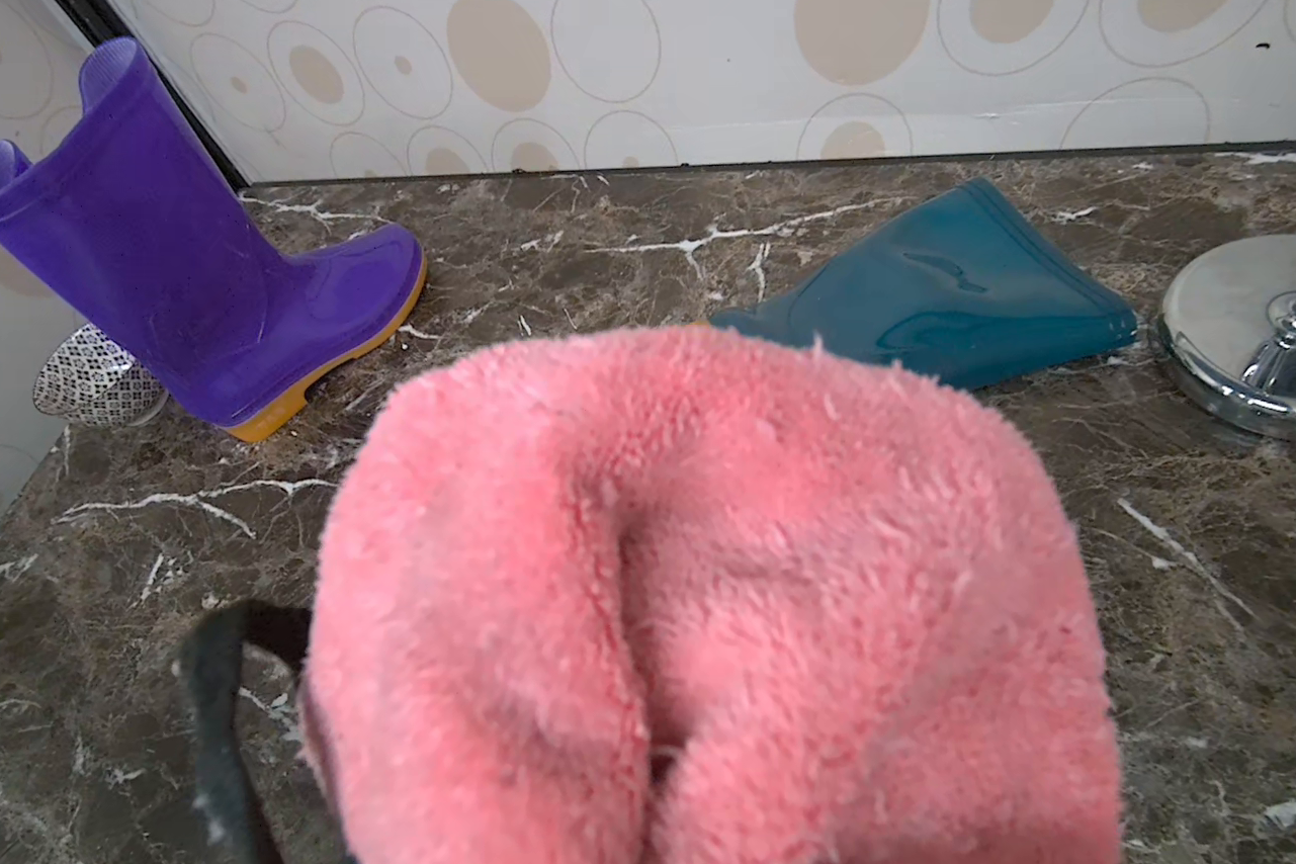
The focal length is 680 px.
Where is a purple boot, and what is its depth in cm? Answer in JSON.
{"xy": [121, 218], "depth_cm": 42.3}
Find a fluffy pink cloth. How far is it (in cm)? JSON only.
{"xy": [708, 555], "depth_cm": 8.1}
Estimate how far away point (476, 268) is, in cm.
66.1
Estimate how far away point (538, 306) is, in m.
0.62
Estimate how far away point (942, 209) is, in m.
0.52
